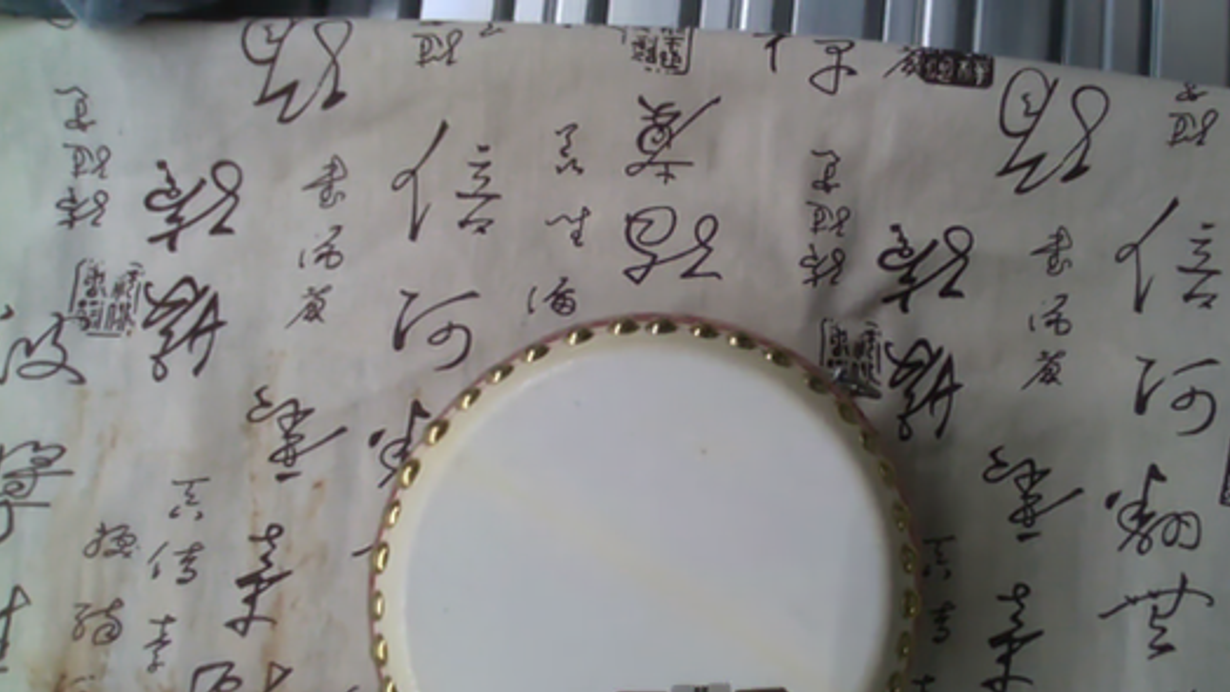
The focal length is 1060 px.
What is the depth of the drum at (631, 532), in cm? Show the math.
Actual span ≈ 15.5 cm
Edges: (371, 560), (903, 504)
Span in the image = √((903 − 371)² + (560 − 504)²) = 535 px
Depth = focal length × actual span / span in the image = 1060 × 15.5 / 535 = 30.7 cm
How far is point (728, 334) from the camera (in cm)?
31.9
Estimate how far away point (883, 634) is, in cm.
30.2
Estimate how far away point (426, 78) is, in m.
0.421
